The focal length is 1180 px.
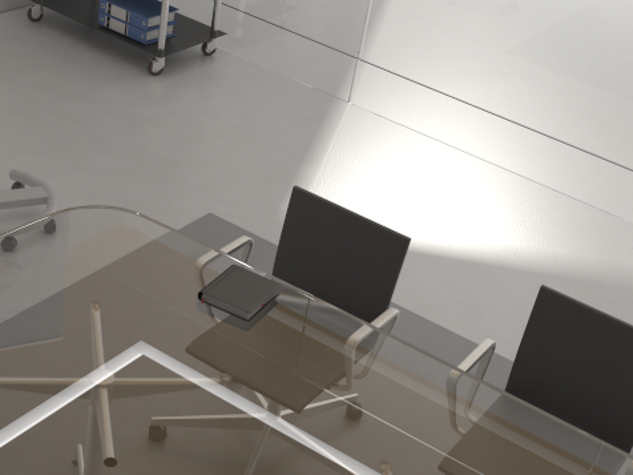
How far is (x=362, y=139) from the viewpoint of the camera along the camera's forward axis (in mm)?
5967

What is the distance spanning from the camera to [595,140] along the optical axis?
5.63 m

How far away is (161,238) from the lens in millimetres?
3440

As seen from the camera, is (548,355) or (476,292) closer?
(548,355)

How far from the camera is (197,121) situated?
5.81 m

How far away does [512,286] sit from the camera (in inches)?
196

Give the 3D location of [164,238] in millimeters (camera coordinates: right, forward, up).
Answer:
(-443, 3443, -5)

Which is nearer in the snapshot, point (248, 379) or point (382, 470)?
point (382, 470)

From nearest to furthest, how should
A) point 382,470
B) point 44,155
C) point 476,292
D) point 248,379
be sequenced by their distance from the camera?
1. point 382,470
2. point 248,379
3. point 476,292
4. point 44,155

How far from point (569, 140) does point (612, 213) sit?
41 cm

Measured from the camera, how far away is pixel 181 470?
262cm

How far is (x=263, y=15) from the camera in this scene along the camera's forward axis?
6.42 meters

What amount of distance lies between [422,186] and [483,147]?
0.53 metres

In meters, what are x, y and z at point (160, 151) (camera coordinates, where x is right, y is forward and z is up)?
(-0.72, 5.48, 0.40)

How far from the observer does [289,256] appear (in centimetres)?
374

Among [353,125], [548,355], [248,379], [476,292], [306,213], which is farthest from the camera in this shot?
[353,125]

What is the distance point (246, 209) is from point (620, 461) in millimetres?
2571

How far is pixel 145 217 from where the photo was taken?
11.6ft

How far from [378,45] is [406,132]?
464 mm

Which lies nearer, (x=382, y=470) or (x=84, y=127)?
(x=382, y=470)

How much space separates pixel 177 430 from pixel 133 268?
27.1 inches

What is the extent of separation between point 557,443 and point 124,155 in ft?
9.87

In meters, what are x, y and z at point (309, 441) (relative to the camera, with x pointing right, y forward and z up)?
(-0.02, 2.77, -0.48)
